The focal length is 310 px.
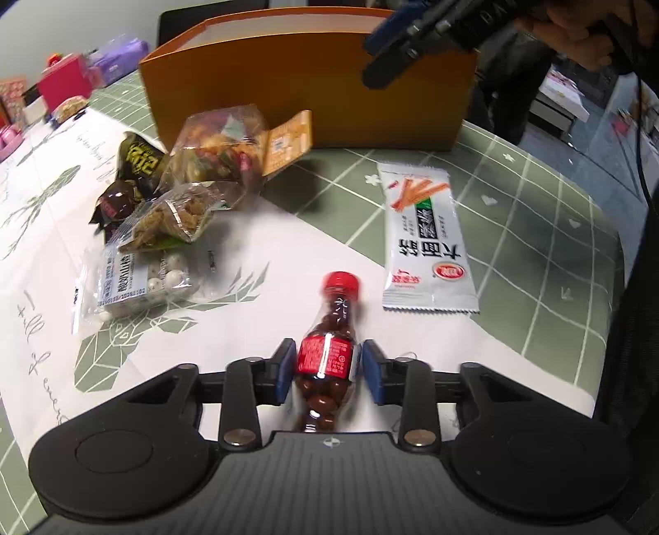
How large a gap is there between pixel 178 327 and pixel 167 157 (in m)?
0.15

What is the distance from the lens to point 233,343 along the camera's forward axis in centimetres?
16.8

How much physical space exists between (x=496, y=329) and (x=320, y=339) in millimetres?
117

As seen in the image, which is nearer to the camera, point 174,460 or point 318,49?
point 174,460

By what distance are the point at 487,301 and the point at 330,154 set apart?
0.609 ft

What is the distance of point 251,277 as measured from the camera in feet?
0.64

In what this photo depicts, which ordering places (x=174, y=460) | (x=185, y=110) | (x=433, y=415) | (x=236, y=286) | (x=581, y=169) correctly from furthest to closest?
(x=581, y=169)
(x=185, y=110)
(x=236, y=286)
(x=433, y=415)
(x=174, y=460)

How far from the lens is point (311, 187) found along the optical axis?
243 millimetres

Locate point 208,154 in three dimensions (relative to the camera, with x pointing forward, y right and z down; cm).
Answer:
(19.0, -8.5, -8.2)

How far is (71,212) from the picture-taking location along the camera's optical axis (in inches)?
9.29

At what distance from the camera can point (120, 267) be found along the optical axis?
174mm

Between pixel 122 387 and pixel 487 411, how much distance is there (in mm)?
190

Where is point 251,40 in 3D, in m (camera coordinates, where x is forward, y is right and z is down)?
(0.180, -0.061, -0.179)

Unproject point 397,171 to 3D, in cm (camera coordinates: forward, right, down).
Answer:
(24.6, 5.6, -8.6)

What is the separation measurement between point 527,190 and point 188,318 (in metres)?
0.32

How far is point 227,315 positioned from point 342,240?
0.09m

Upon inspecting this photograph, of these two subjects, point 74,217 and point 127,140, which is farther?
point 74,217

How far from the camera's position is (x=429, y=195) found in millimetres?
227

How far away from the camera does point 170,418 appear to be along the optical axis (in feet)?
0.20

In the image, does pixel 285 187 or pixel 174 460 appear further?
pixel 285 187

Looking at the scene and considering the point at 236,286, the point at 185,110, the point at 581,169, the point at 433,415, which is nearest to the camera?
the point at 433,415

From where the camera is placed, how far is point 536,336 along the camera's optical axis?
0.558 feet

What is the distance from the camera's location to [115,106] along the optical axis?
39.1cm
